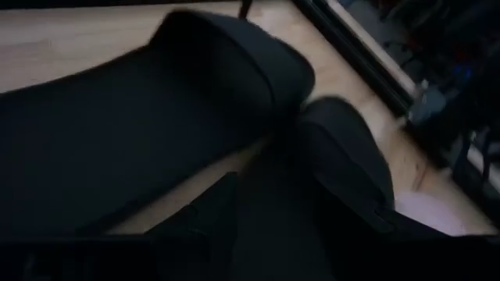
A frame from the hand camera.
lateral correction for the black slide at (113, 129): left
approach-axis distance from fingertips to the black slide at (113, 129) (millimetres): 50
